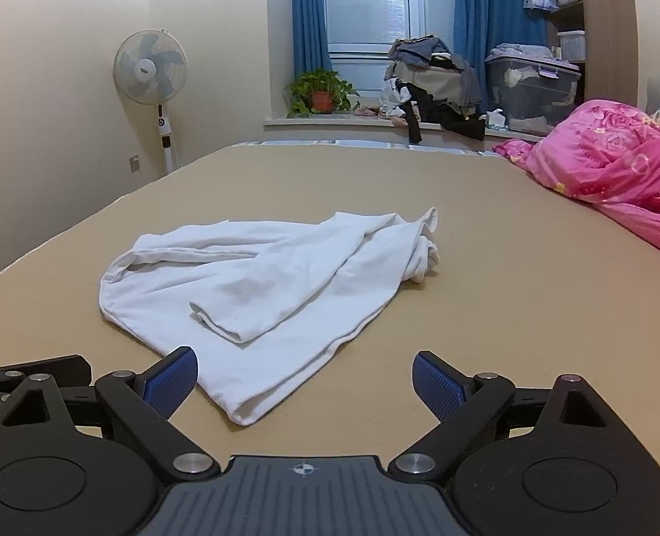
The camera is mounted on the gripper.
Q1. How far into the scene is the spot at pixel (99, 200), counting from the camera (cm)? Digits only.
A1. 180.9

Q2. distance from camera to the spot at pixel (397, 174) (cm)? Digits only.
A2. 107.7

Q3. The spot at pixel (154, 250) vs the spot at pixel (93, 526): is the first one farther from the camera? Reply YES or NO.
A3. YES

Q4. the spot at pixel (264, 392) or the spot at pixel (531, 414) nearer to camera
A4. spot at pixel (531, 414)

